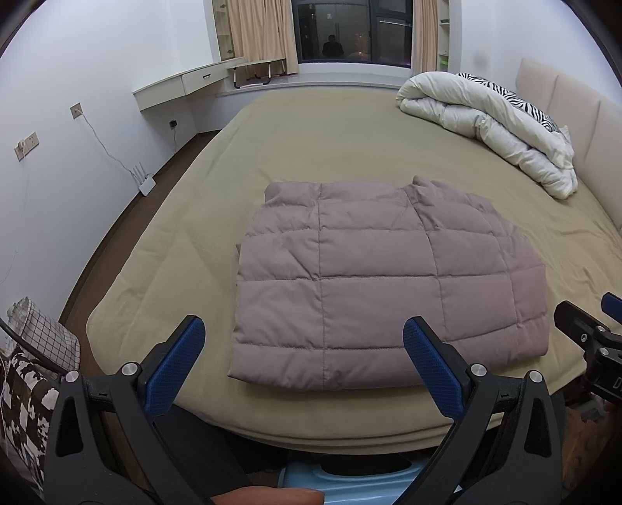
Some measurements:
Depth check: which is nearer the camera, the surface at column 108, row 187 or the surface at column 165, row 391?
The surface at column 165, row 391.
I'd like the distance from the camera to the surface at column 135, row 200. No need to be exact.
1.6 m.
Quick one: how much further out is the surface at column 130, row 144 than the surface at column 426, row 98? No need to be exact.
0.7 m.
